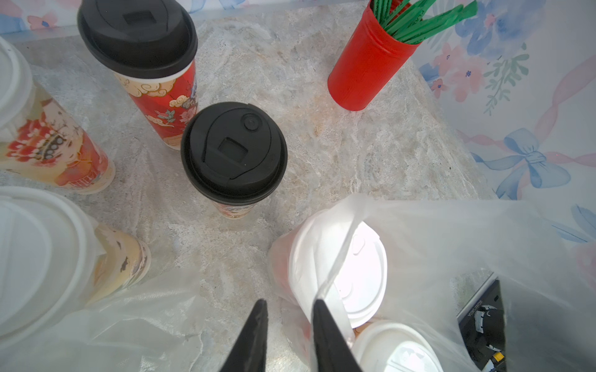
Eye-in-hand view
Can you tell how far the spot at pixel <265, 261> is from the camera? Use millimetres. 322 mm.
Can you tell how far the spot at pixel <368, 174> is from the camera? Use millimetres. 412 mm.
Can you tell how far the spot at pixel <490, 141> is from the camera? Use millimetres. 531 mm.
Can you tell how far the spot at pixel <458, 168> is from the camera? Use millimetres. 494 mm.
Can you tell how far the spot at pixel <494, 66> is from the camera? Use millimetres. 475 mm.
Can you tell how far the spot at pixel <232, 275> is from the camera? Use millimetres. 304 mm.
